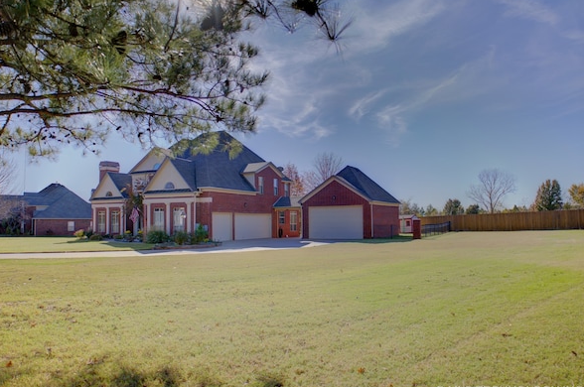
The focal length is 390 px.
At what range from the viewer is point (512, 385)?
11.2 ft

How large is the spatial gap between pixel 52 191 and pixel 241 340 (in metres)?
54.3

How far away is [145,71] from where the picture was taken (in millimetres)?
6457

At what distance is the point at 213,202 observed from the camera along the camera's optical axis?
26574 millimetres

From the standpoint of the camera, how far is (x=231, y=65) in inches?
267

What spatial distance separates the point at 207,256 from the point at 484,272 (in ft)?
34.5

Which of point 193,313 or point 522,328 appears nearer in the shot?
point 522,328

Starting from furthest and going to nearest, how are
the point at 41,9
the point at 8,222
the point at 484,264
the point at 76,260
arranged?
the point at 8,222 → the point at 76,260 → the point at 484,264 → the point at 41,9

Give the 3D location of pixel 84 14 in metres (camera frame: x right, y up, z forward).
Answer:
(-2.60, 2.26, 4.91)

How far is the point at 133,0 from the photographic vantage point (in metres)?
5.14

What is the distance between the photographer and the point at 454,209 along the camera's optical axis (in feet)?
178

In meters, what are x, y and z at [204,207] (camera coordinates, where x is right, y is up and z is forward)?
(-5.95, -0.97, 26.37)

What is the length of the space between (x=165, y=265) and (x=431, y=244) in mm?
14260

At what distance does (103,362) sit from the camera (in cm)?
421

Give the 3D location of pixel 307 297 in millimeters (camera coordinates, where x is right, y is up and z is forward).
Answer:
(290, -1942, 7262)

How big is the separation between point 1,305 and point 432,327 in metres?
7.16

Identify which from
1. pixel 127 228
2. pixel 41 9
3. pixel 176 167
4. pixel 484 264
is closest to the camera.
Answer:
pixel 41 9

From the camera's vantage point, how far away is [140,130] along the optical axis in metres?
7.78

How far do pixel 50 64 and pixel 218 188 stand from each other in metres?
21.4

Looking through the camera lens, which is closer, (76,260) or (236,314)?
(236,314)

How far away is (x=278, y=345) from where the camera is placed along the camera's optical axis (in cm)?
462

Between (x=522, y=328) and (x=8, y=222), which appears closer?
(x=522, y=328)

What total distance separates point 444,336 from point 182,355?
3110 millimetres
